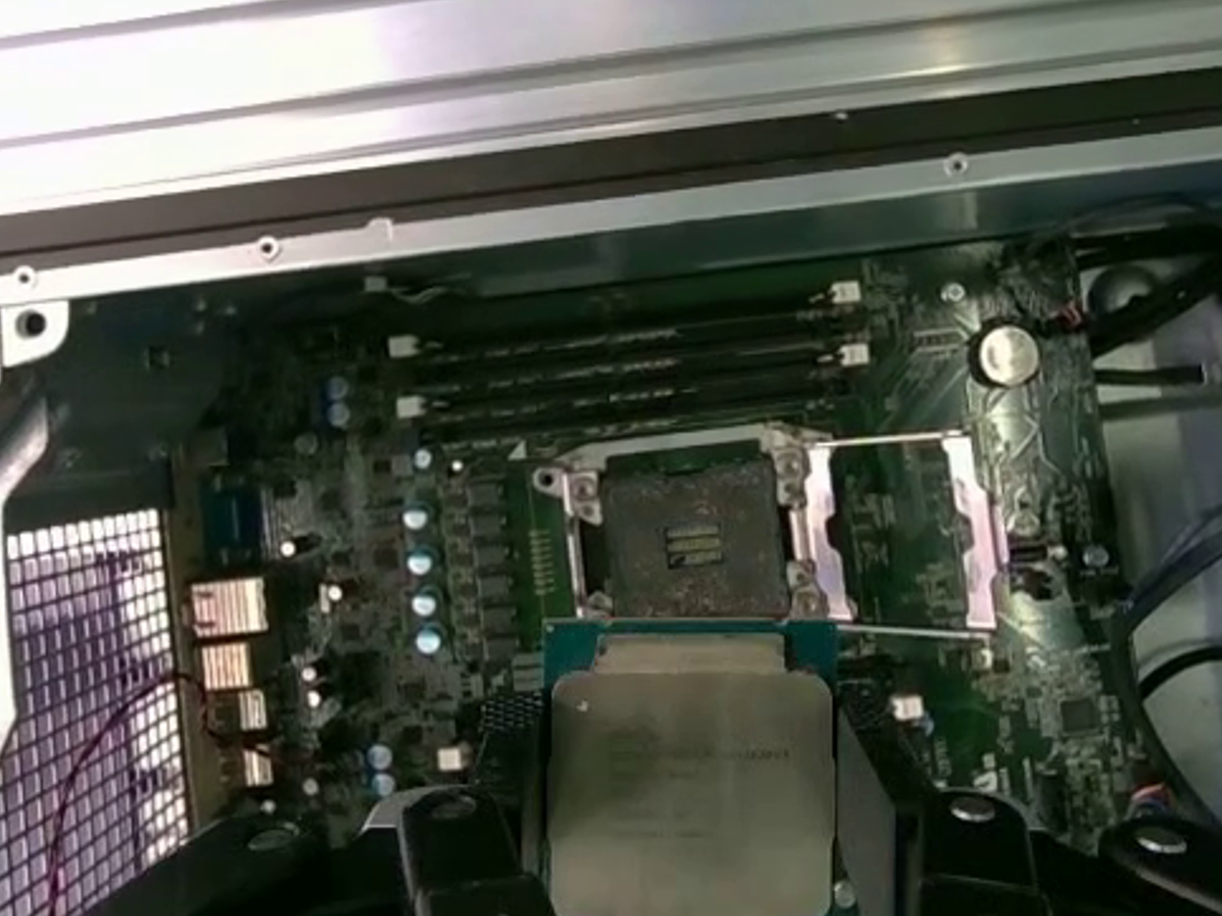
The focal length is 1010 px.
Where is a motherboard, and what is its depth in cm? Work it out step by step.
Pixel: (441, 471)
Edges: (191, 591), (1113, 540)
Apparent size = √((1113 - 191)² + (591 - 540)²) = 923 px
Actual size ≈ 30.2 cm
Distance = focal length × actual size / apparent size = 1010 × 30.2 / 923 = 33.0 cm
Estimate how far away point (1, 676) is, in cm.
21.0
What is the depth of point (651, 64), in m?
0.38
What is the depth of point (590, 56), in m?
0.38
